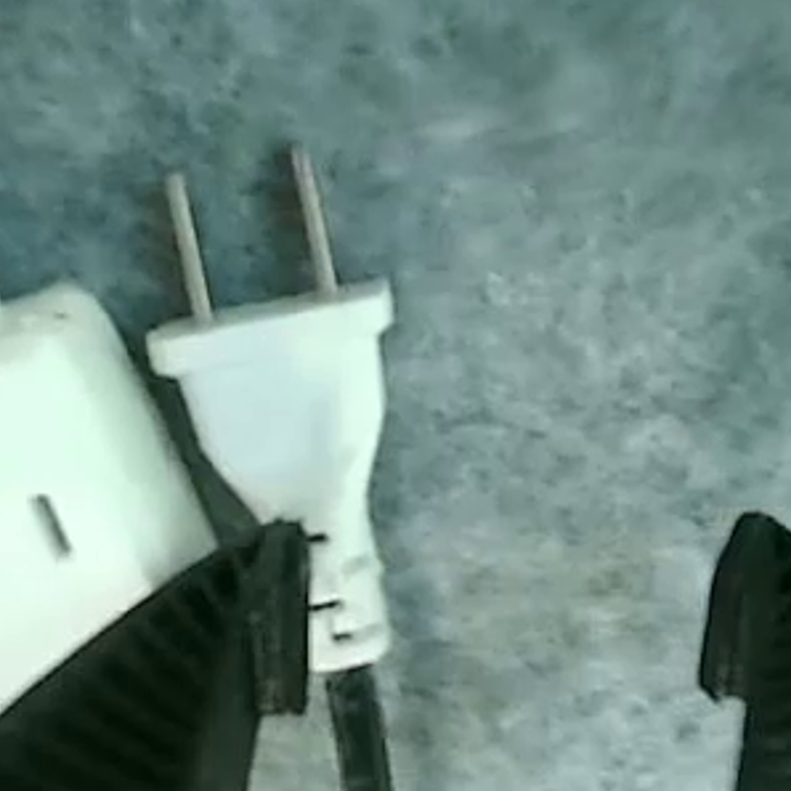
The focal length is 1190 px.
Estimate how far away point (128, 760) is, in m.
0.09
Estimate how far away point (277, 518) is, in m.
0.12
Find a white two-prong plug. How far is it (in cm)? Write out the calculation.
Pixel: (280, 378)
Opposite edges: (189, 410), (382, 412)
Apparent span = sqrt((382 - 189)^2 + (412 - 410)^2) = 193 px
True span: about 1.9 cm
Distance from the camera = focal length * true span / apparent span = 1190 * 1.9 / 193 = 11.7 cm
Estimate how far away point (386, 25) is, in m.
0.11
